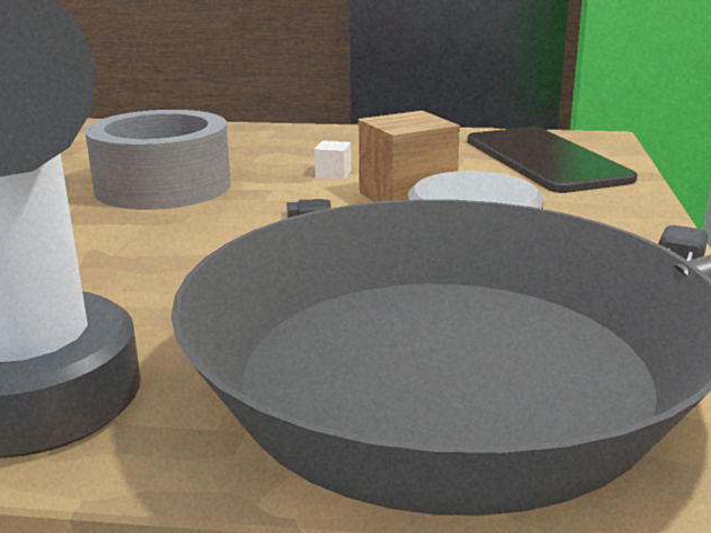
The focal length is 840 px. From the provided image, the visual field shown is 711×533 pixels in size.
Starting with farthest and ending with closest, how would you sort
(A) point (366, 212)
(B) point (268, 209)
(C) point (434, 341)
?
(B) point (268, 209) > (A) point (366, 212) > (C) point (434, 341)

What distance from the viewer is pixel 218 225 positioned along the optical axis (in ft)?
1.87

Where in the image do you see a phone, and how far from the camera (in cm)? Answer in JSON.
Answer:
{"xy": [551, 160], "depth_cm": 67.4}

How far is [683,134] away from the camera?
211.1cm

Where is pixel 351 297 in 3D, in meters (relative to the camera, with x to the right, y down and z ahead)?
(-0.002, 0.017, 0.457)

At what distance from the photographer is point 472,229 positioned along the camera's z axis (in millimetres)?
472

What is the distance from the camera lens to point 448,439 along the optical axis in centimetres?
33.6

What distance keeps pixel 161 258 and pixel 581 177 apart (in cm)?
31.9

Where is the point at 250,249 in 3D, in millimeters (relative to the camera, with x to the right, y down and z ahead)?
(-53, -9, 429)

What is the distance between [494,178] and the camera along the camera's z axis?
21.49 inches

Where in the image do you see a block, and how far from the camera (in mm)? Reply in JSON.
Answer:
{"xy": [332, 160], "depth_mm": 656}

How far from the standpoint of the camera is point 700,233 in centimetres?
49.5

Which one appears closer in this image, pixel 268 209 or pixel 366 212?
pixel 366 212

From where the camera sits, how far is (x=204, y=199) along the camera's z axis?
0.61 m

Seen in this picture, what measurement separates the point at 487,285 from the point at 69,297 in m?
0.23

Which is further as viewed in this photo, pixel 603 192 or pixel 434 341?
pixel 603 192

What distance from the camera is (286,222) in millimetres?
449

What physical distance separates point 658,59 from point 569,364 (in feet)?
6.12

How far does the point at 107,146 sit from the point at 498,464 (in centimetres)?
41.6
